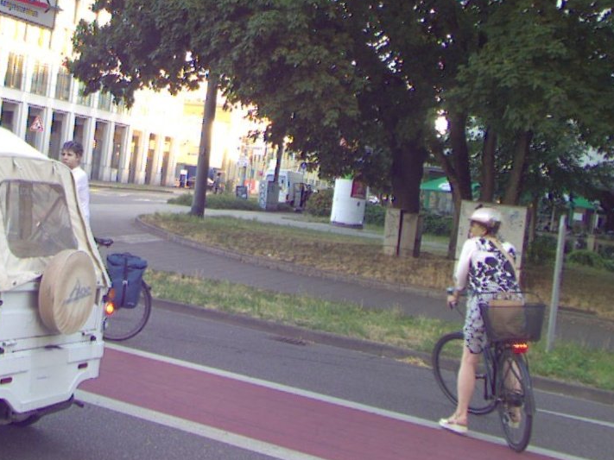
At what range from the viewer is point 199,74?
17723mm

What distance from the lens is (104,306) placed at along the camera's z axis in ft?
15.8

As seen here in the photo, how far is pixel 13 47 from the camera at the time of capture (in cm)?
6850

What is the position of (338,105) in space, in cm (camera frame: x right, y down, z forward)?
(47, -199, 1462)

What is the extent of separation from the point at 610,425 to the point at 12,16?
10556mm

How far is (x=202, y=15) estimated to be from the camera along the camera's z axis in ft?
47.9

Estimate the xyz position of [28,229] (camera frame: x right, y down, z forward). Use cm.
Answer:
(-172, 0, 511)

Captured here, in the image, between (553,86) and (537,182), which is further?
(537,182)

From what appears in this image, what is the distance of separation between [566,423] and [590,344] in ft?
16.3

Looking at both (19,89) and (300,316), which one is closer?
(300,316)

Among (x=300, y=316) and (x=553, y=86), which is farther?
(x=553, y=86)

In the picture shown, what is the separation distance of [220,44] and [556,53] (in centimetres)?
523

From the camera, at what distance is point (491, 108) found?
17.0 meters

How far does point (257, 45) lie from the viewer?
1469 centimetres

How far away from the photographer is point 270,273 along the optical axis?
54.9 ft

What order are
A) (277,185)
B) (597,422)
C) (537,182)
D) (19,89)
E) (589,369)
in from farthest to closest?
(19,89), (277,185), (537,182), (589,369), (597,422)

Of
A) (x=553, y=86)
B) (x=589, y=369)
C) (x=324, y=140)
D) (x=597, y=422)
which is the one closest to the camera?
(x=597, y=422)

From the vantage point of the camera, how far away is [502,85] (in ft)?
46.2

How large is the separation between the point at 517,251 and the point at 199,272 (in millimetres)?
9095

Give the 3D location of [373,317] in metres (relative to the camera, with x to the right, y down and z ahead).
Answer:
(0.89, 1.21, 13.00)

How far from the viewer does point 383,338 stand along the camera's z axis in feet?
35.9

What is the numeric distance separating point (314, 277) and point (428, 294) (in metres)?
2.16

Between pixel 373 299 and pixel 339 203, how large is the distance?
23.3 m
